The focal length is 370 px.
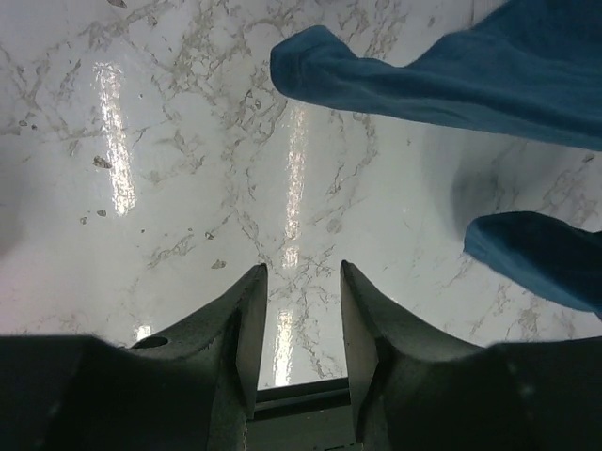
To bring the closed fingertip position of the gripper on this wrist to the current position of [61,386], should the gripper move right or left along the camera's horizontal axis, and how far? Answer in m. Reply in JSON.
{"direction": "left", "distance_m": 0.020}

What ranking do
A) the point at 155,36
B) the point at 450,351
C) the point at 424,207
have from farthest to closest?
1. the point at 424,207
2. the point at 155,36
3. the point at 450,351

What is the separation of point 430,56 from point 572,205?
8.72 inches

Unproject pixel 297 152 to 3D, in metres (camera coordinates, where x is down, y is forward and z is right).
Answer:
(-0.052, 0.257, -0.006)

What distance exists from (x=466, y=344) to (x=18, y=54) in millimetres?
247

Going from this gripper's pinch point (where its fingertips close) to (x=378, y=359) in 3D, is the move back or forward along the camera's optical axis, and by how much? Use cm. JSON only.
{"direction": "back", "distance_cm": 7.8}

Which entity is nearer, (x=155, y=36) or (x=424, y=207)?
(x=155, y=36)

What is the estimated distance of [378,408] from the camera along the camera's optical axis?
0.240 ft

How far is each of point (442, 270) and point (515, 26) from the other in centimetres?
20.2

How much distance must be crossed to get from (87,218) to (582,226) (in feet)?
1.45

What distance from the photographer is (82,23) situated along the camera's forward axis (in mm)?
194

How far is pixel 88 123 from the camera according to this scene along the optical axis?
0.705ft

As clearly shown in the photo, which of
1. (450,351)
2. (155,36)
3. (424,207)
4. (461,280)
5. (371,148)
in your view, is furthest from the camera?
(461,280)

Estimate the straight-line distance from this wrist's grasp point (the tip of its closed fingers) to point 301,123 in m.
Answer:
0.13

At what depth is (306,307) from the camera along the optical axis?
31.7 cm

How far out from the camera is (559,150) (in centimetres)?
31.9

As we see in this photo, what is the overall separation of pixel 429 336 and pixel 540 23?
28.4cm

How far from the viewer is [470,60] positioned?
248 millimetres

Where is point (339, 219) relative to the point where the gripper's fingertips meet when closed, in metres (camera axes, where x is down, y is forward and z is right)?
(-0.024, 0.139, 0.027)

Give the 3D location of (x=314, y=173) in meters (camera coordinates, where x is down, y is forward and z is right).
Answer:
(-0.039, 0.267, 0.006)

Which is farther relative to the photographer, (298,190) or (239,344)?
(298,190)

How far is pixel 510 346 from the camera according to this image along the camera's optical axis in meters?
0.03

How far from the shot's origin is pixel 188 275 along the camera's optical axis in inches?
10.80

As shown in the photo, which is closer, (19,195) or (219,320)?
(219,320)

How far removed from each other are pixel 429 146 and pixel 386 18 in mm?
97

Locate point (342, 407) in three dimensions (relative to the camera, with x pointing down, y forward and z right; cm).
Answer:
(19.0, 38.6, 3.8)

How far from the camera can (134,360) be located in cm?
4.1
